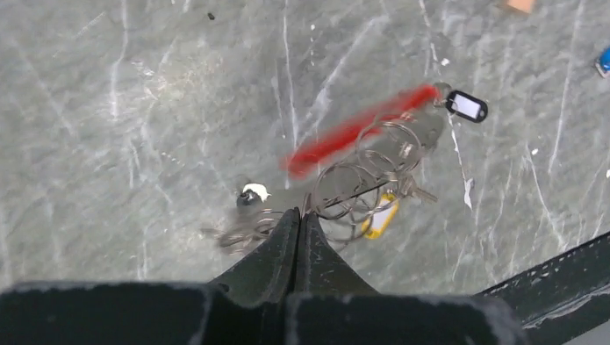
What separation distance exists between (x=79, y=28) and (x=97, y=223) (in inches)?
6.22

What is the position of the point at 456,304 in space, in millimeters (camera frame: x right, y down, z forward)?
(13, 12, 33)

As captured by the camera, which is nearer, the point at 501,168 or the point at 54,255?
the point at 54,255

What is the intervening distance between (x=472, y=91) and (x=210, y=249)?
0.956 feet

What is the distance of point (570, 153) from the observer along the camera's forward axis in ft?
1.30

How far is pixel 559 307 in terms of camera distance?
1.439 feet

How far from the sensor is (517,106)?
0.37 metres

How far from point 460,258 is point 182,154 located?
303 mm

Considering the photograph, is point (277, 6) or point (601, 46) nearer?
point (277, 6)

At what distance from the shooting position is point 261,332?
0.05m

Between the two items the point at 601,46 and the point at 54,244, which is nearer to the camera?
the point at 54,244

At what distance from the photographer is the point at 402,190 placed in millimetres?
370

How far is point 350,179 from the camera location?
0.36m

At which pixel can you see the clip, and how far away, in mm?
[355,132], 351 mm

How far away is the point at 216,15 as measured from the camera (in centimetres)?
30.9

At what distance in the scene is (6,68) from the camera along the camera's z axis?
0.29 m

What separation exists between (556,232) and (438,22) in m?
0.27

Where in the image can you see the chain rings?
(360,181)

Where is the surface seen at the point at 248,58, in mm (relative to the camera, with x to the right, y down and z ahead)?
(-47, -96, 321)
